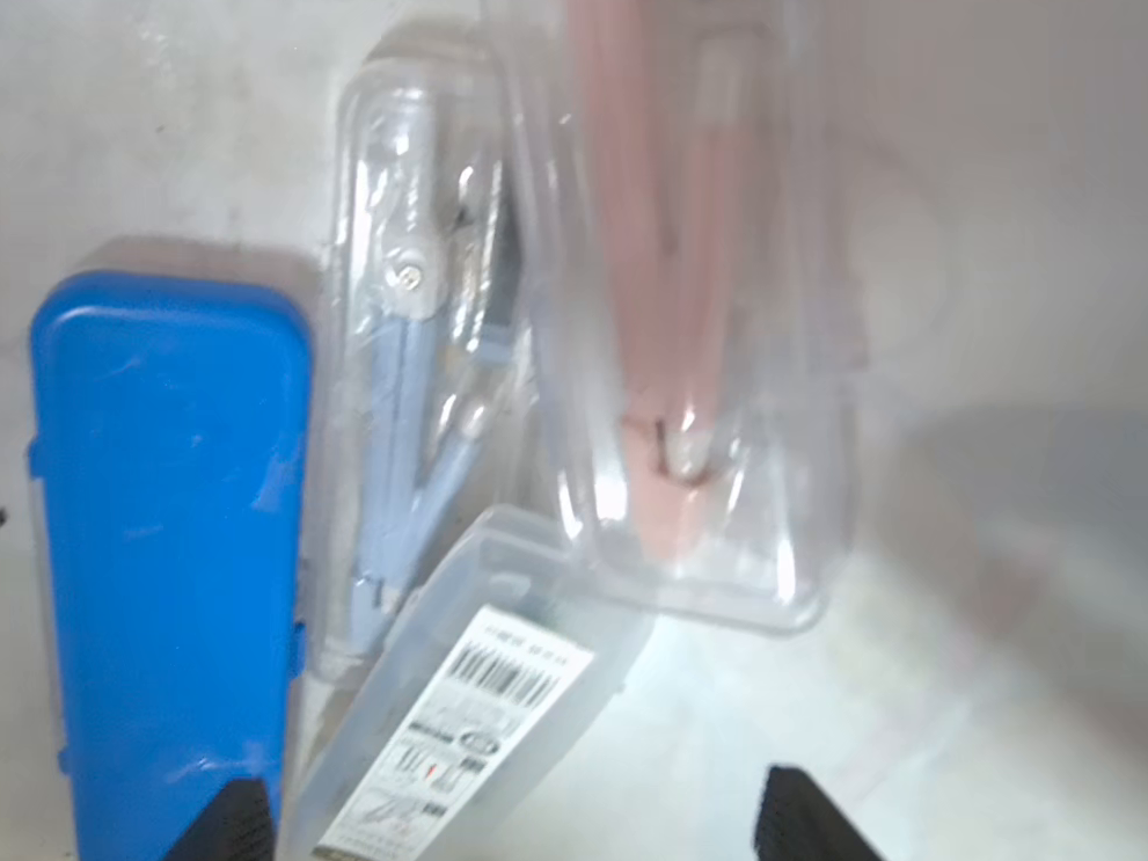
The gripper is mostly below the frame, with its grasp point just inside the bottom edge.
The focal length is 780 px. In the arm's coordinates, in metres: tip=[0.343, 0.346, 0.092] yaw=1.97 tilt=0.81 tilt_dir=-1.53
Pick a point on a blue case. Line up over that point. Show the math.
Blue case: pixel (172, 369)
Going straight down, the gripper lands at: (792, 606)
Error right in the picture ≈ -0.094 m
Error up in the picture ≈ 0.042 m
Picture right, in the arm's axes = (cos(yaw), sin(yaw)) = (cos(1.97), sin(1.97)) = (-0.389, 0.921)
Picture up, in the arm's axes = (-sin(yaw), cos(yaw)) = (-0.921, -0.389)
Move = error right · picture right + error up · picture up = -0.094 · (-0.389, 0.921) + 0.042 · (-0.921, -0.389) = (-0.002, -0.103) m
New position = tip + move = (0.343, 0.346) + (-0.002, -0.103) = (0.341, 0.243) m
Distance to move = √((-0.002)² + (-0.103)²) = 0.103 m
Lined up before the move (within 0.02 m)? 0.103 ≥ 0.02, so no
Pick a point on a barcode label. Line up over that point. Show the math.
Barcode label: pixel (496, 698)
Going straight down, the gripper lands at: (792, 606)
Error right in the picture ≈ -0.057 m
Error up in the picture ≈ -0.032 m
Picture right, in the arm's axes = (cos(yaw), sin(yaw)) = (cos(1.97), sin(1.97)) = (-0.389, 0.921)
Picture up, in the arm's axes = (-sin(yaw), cos(yaw)) = (-0.921, -0.389)
Move = error right · picture right + error up · picture up = -0.057 · (-0.389, 0.921) + (-0.032) · (-0.921, -0.389) = (0.052, -0.040) m
New position = tip + move = (0.343, 0.346) + (0.052, -0.040) = (0.395, 0.306) m
Distance to move = √(0.052² + (-0.040)²) = 0.066 m
Lined up before the move (within 0.02 m)? 0.066 ≥ 0.02, so no
